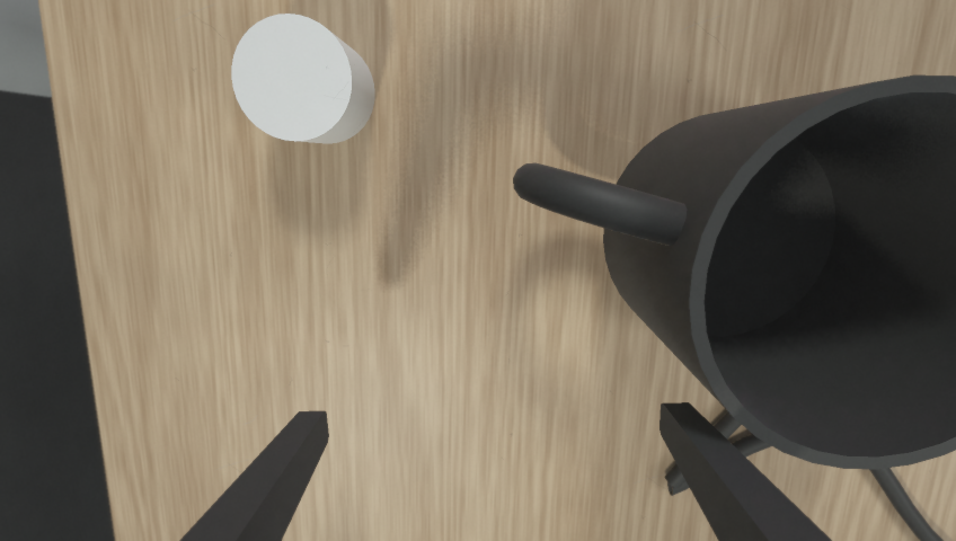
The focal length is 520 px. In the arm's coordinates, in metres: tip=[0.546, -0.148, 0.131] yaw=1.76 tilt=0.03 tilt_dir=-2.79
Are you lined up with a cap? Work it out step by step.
Cap: pixel (301, 81)
Where the gripper would land: (491, 350)
Error right in the image ≈ -0.051 m
Error up in the image ≈ 0.092 m
Image right, in the arm's axes = (cos(yaw), sin(yaw)) = (cos(1.76), sin(1.76)) = (-0.188, 0.982)
Image up, in the arm's axes = (-sin(yaw), cos(yaw)) = (-0.982, -0.188)
Move = error right * image right + error up * image up = -0.051 * (-0.188, 0.982) + 0.092 * (-0.982, -0.188) = (-0.081, -0.067) m
Goal = tip + move = (0.546, -0.148) + (-0.081, -0.067) = (0.465, -0.215) m
Distance to move = sqrt((-0.081)^2 + (-0.067)^2) = 0.105 m
Lined up (within 0.02 m)? 0.105 >= 0.02, so no
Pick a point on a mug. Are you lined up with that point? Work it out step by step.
Mug: pixel (797, 263)
Where the gripper would land: (491, 350)
Error right in the image ≈ 0.107 m
Error up in the image ≈ 0.030 m
Image right, in the arm's axes = (cos(yaw), sin(yaw)) = (cos(1.76), sin(1.76)) = (-0.188, 0.982)
Image up, in the arm's axes = (-sin(yaw), cos(yaw)) = (-0.982, -0.188)
Move = error right * image right + error up * image up = 0.107 * (-0.188, 0.982) + 0.030 * (-0.982, -0.188) = (-0.050, 0.099) m
Goal = tip + move = (0.546, -0.148) + (-0.050, 0.099) = (0.496, -0.049) m
Distance to move = sqrt((-0.050)^2 + 0.099^2) = 0.111 m
Lined up (within 0.02 m)? 0.111 >= 0.02, so no
